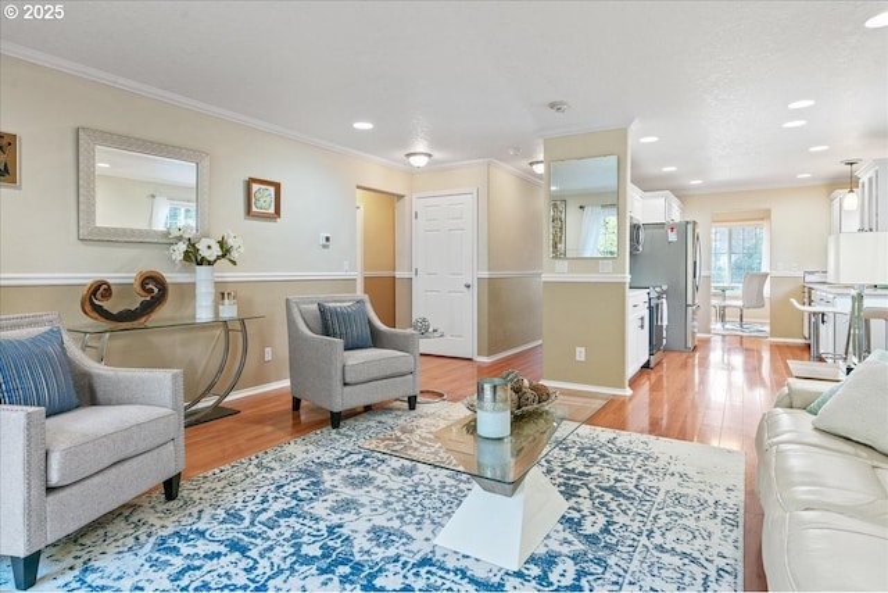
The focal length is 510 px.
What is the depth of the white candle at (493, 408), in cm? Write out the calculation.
Edges: (493, 377), (493, 439)
Real size ≈ 23.3 cm
Size in the image = 439 − 377 = 62 px
Distance = focal length × real size / size in the image = 510 × 23.3 / 62 = 191.7 cm
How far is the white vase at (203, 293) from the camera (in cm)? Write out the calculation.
Edges: (204, 265), (204, 319)
Real size ≈ 38.7 cm
Size in the image = 319 − 265 = 54 px
Distance = focal length × real size / size in the image = 510 × 38.7 / 54 = 365.5 cm
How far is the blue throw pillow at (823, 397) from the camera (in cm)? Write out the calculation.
Edges: (841, 383), (813, 415)
Real size ≈ 17.9 cm
Size in the image = √((841 − 813)² + (415 − 383)²) = 43 px
Distance = focal length × real size / size in the image = 510 × 17.9 / 43 = 212.3 cm
